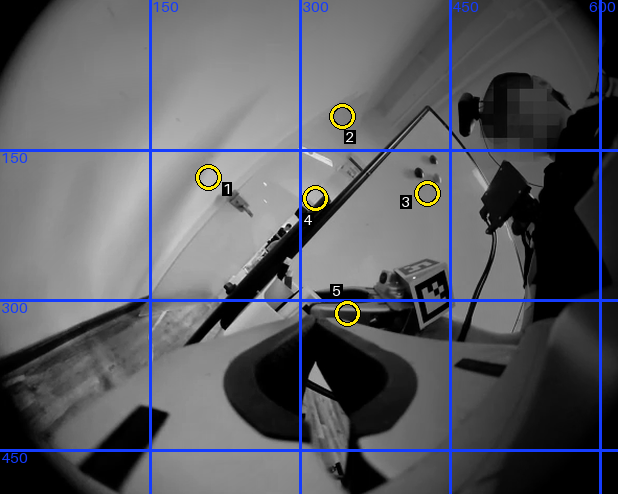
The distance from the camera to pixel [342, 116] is 1.032 m.
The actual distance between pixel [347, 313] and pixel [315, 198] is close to 1.947 m.
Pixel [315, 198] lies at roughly 1.991 m from the camera.
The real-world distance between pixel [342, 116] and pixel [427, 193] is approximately 1.163 m.
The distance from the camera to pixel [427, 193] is 0.333 m.
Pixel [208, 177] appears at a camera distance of 0.580 m.
